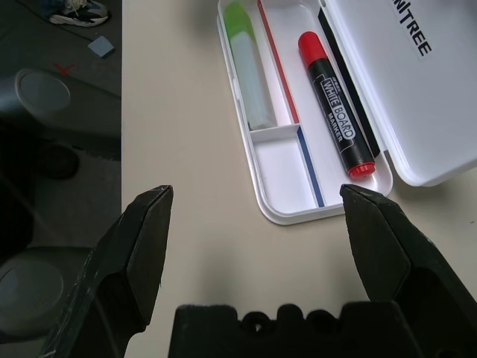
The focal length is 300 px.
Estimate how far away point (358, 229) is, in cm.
10.6
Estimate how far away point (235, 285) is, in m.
0.174
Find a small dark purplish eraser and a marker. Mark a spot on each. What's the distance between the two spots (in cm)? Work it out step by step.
Small dark purplish eraser: at (101, 46), depth ≈ 118.2 cm
Marker: at (355, 153), depth ≈ 19.0 cm
Difference across the image ≈ 80.3 cm
Depth difference = 118.2 − 19.0 = 99.2 cm
Total distance = √(difference across the image² + depth difference²) = √(80.3² + 99.2²) = 127.6 cm
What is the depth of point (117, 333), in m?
0.078
